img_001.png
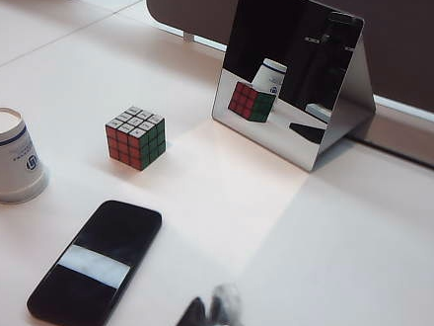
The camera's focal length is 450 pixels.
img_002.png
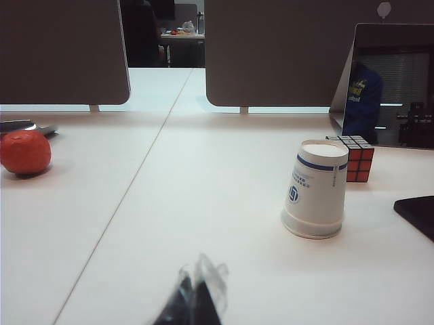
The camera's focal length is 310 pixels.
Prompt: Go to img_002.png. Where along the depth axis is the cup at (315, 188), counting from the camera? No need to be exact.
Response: 342mm

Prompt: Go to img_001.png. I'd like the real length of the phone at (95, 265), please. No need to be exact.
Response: 157mm

